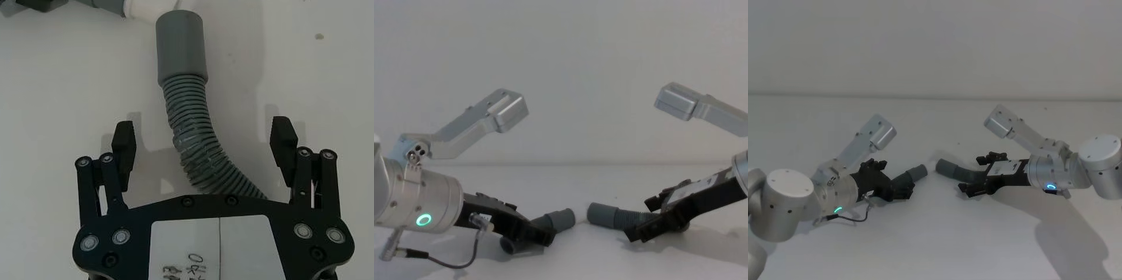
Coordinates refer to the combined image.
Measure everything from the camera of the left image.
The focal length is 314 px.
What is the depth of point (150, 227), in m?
0.11
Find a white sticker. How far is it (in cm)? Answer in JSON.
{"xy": [218, 252], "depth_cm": 9.7}
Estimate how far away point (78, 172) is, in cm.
14.2
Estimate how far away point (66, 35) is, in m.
0.17
